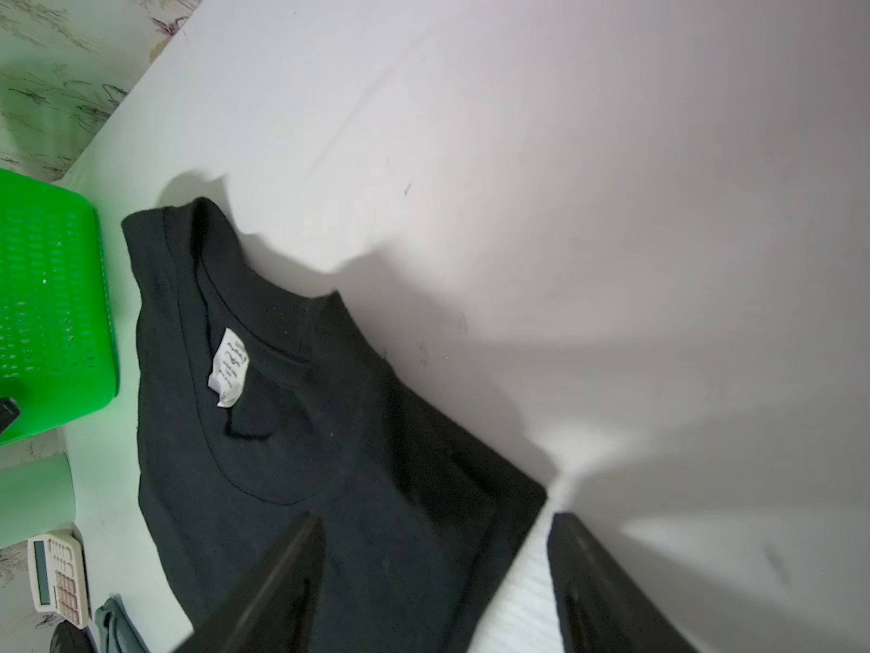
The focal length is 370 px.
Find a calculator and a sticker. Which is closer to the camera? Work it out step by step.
Calculator: at (54, 563), depth ≈ 56.4 cm
Sticker: at (231, 357), depth ≈ 17.9 cm
Depths: 17.9 < 56.4
Answer: sticker
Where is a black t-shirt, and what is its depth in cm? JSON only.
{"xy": [329, 443], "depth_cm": 13.3}
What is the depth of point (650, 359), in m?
0.079
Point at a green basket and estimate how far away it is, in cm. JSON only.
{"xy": [14, 232], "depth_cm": 29.1}
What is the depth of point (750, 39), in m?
0.067
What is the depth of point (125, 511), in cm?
36.0
